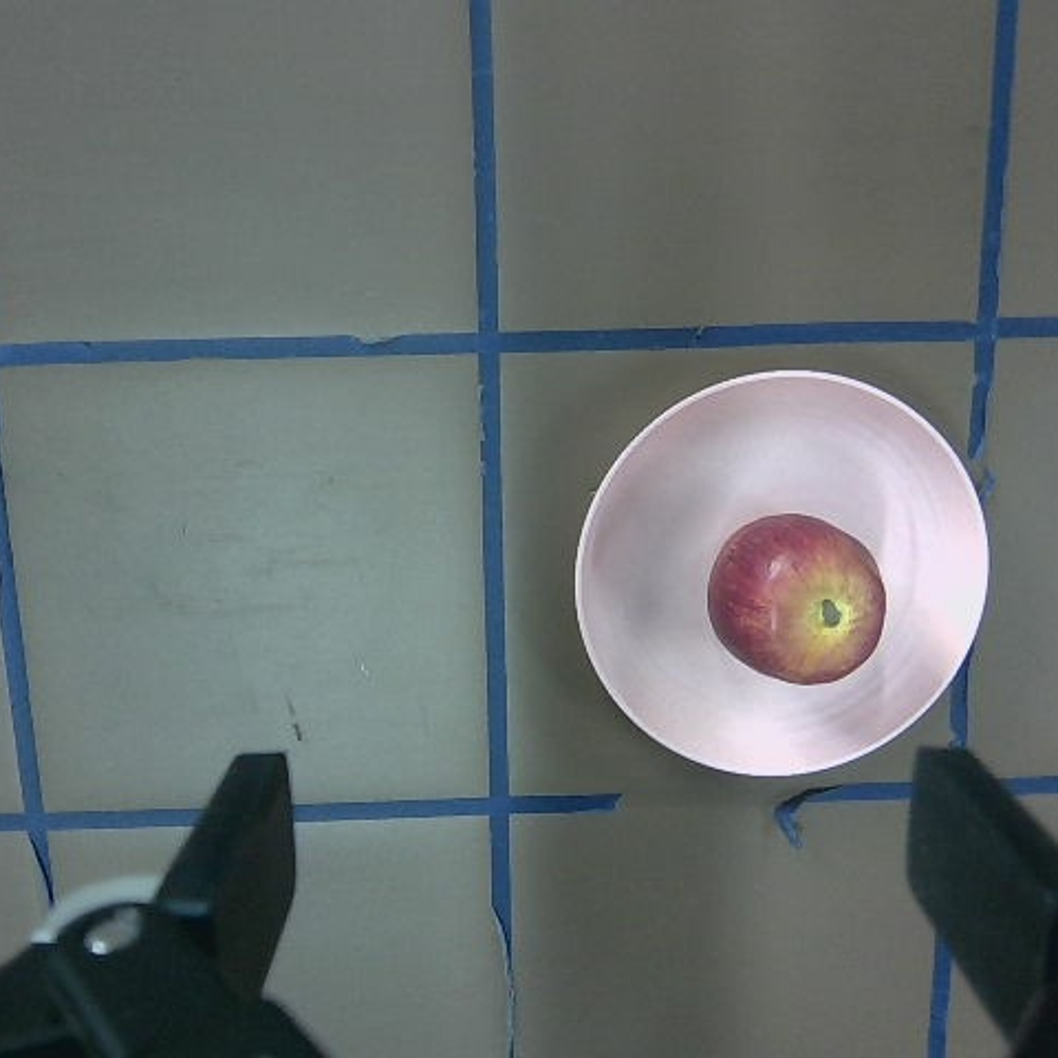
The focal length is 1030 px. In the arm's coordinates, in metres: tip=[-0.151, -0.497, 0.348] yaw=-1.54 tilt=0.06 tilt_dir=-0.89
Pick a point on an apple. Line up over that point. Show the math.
Apple: at (794, 602)
Spot straight below the gripper: (530, 485)
Gap right in the picture ~ 0.109 m
Gap up in the picture ~ -0.042 m
Picture right, in the arm's axes = (cos(yaw), sin(yaw)) = (cos(-1.54), sin(-1.54)) = (0.031, -1.000)
Picture up, in the arm's axes = (-sin(yaw), cos(yaw)) = (1.000, 0.031)
Move = gap right * picture right + gap up * picture up = 0.109 * (0.031, -1.000) + (-0.042) * (1.000, 0.031) = (-0.039, -0.110) m
Goal = tip + move = (-0.151, -0.497) + (-0.039, -0.110) = (-0.190, -0.607) m
Distance to move = sqrt((-0.039)**2 + (-0.110)**2) = 0.117 m
Lined up already (within 0.02 m)? 0.117 >= 0.02, so no
